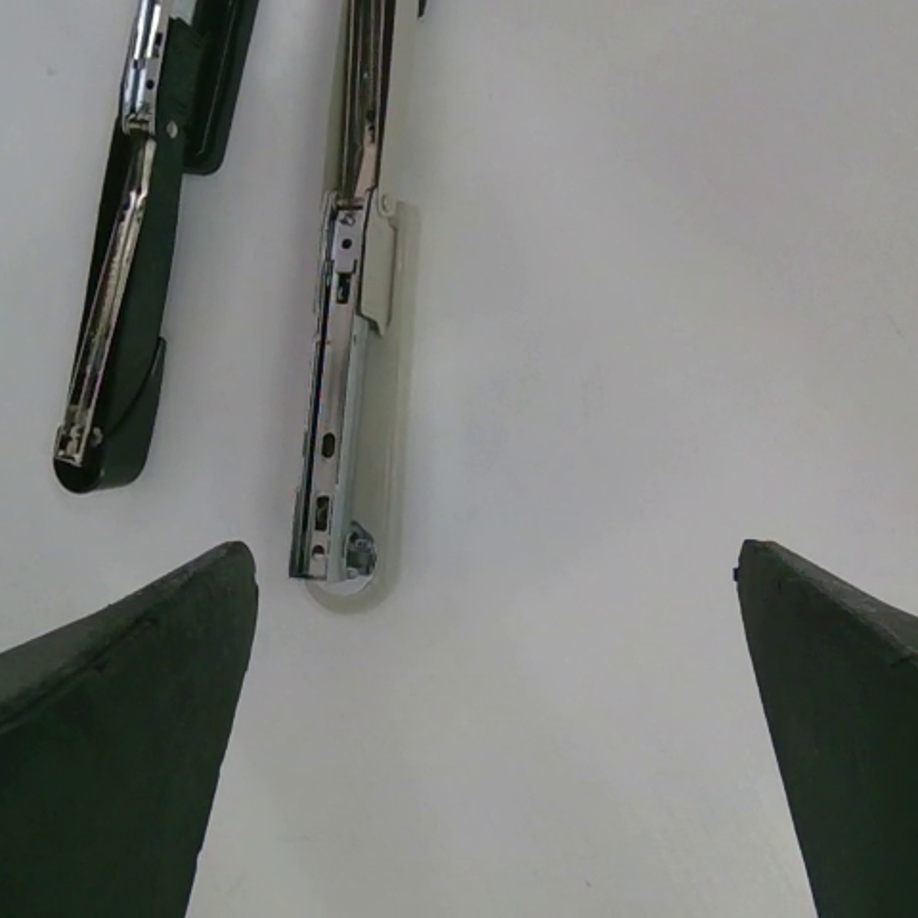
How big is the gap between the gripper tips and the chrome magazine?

15.7 cm

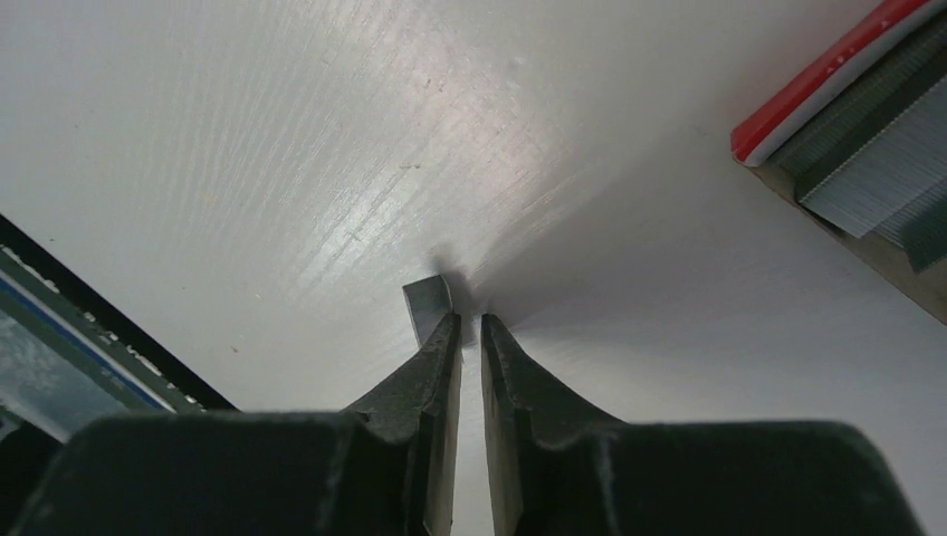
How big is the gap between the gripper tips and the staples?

1.6 cm

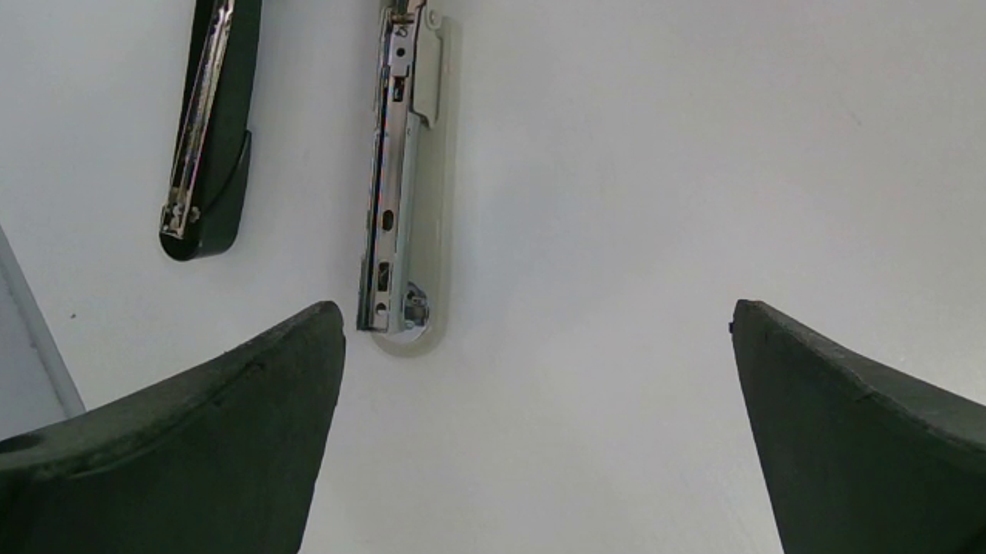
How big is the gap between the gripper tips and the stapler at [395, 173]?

15.0 cm

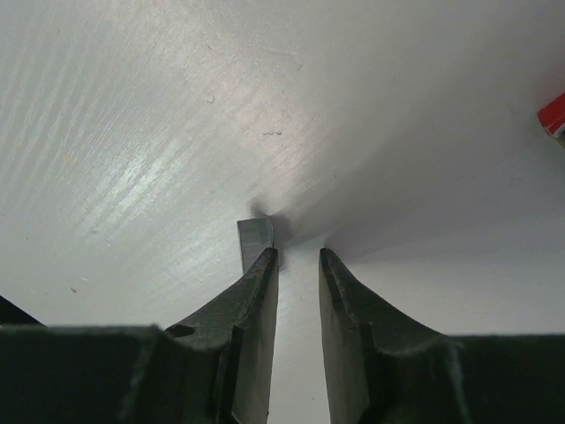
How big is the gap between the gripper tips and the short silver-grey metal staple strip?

1.8 cm

